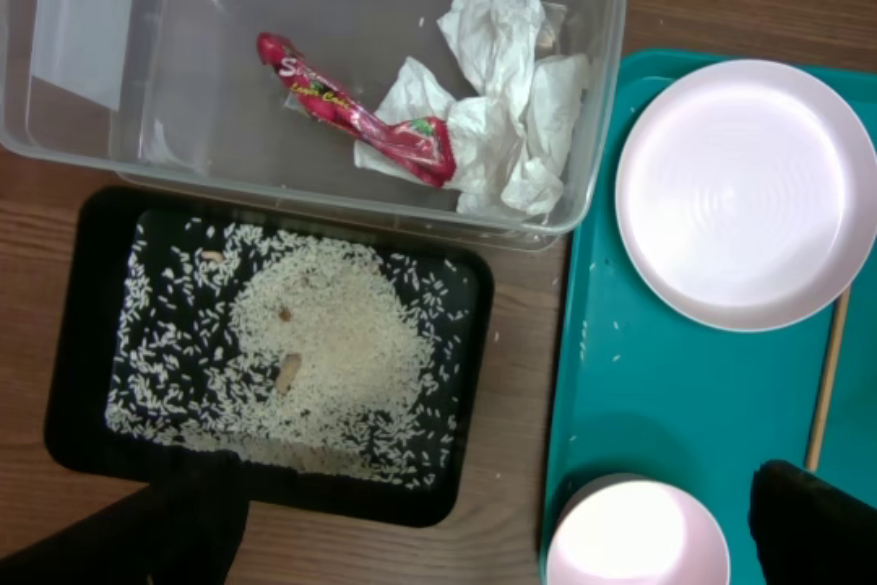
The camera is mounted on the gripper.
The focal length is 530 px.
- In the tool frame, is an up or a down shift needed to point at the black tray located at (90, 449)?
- Down
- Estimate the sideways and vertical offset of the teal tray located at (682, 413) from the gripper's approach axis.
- Right: 132 mm; down: 176 mm
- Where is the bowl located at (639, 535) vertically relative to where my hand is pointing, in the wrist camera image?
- Down: 248 mm
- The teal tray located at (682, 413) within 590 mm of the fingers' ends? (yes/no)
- Yes
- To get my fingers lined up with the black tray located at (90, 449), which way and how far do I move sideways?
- Left: 292 mm
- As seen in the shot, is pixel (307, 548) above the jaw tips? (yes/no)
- No
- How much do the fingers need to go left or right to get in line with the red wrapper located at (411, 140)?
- Left: 59 mm
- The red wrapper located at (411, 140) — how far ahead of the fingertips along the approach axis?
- About 281 mm
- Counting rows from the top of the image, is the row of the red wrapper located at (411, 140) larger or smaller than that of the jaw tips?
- Smaller
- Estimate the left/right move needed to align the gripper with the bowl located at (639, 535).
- Right: 98 mm
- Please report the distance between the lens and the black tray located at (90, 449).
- About 370 mm
